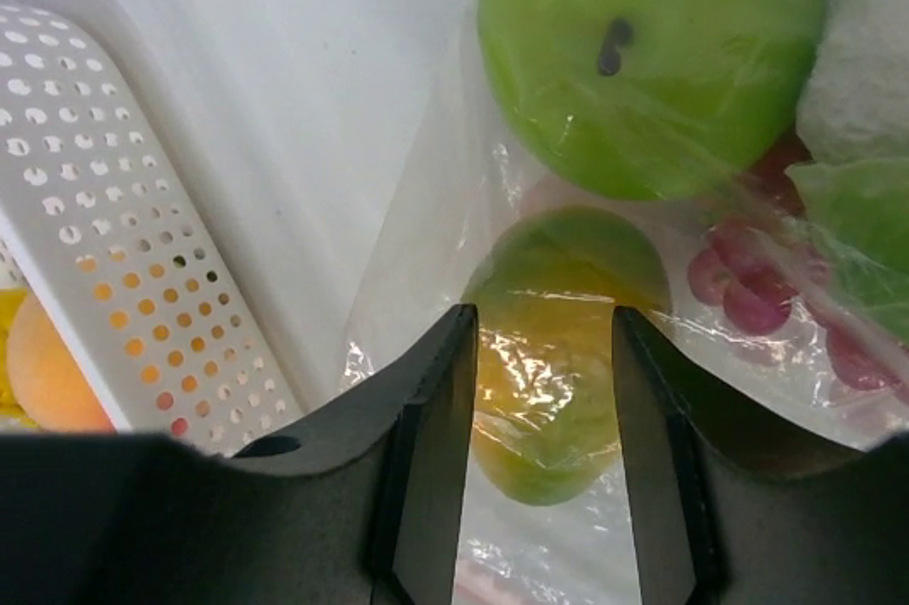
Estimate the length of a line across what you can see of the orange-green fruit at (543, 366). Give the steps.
True size ≈ 8.7 cm
Edge pixels: (500, 489), (598, 211)
Size in pixels = √((598 - 500)² + (489 - 211)²) = 295 px
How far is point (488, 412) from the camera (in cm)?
18.6
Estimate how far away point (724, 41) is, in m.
0.12
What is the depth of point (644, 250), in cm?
18.6
